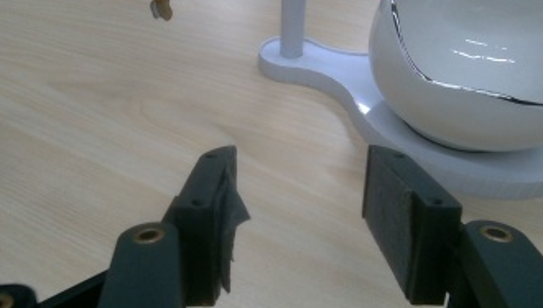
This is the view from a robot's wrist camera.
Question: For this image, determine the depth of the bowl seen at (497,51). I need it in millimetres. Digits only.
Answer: 249

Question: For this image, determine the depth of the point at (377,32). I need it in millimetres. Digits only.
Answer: 213

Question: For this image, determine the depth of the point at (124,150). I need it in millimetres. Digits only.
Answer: 241

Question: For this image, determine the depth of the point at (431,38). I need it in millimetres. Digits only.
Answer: 252

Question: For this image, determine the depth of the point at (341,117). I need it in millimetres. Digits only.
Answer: 268

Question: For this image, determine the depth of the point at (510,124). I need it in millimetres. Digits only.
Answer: 179

